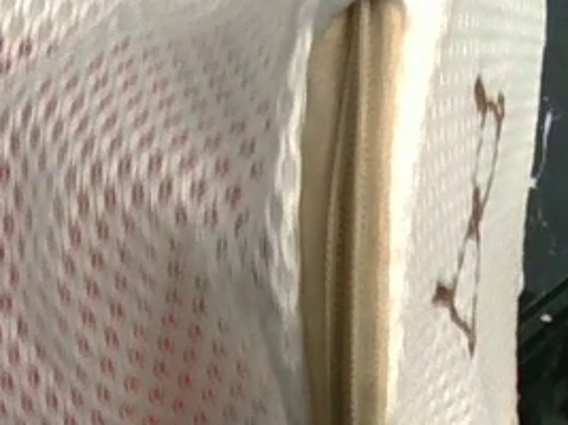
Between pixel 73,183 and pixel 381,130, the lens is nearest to pixel 381,130.
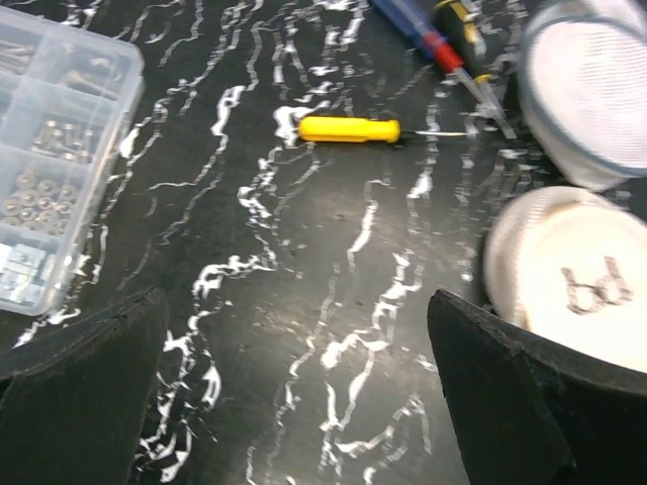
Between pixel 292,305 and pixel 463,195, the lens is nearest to pixel 292,305.
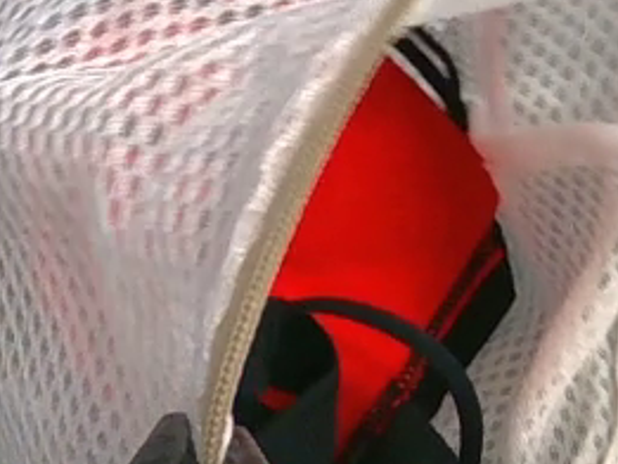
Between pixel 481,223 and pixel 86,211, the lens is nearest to pixel 86,211.
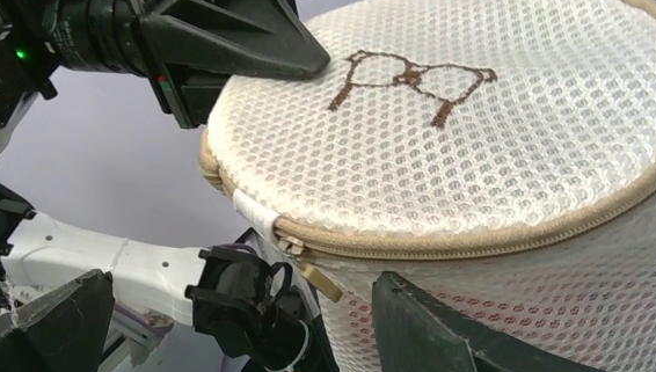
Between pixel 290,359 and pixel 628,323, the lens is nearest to pixel 628,323.
